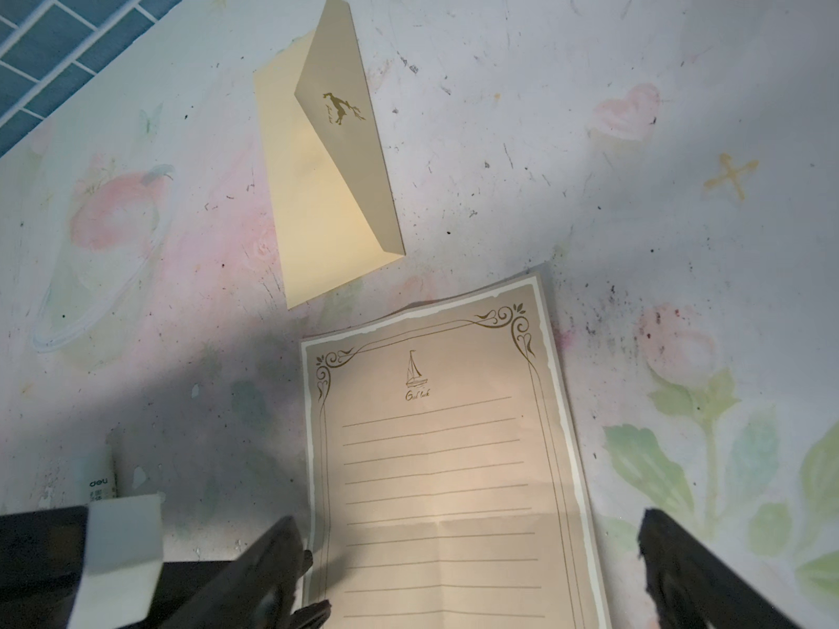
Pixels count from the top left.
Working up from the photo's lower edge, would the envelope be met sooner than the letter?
No
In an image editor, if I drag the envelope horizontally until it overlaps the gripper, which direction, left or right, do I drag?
Right
